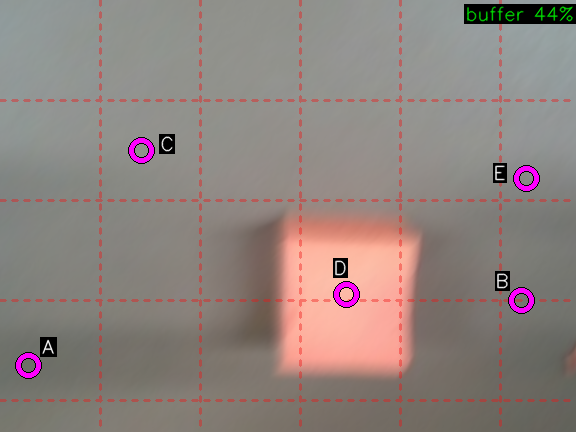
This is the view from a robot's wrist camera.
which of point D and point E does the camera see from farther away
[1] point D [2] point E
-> 2
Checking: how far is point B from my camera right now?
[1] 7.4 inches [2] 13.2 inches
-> 2
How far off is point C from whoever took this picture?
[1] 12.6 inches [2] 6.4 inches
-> 1
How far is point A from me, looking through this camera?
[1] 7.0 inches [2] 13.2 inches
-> 2
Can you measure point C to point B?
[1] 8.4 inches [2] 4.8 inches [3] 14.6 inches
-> 1
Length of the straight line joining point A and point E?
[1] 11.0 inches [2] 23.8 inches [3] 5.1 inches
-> 1
